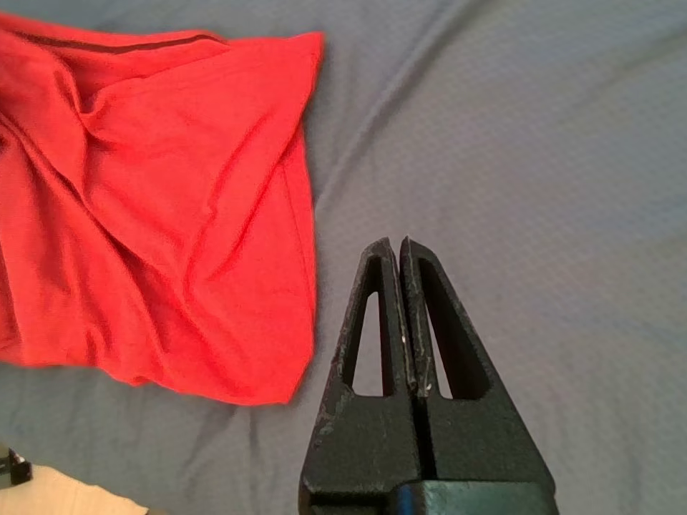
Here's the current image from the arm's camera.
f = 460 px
Operator: Assess if pixel (25, 488) is at a larger distance from the camera than pixel (159, 76). (yes/no)
Robot: Yes.
Operator: Along the viewing direction, how far away is pixel (133, 374) in cm?
Robot: About 35.8 centimetres.
Operator: For this image, determine the depth of pixel (225, 149). Measure in cm.
Robot: About 36.5 centimetres.
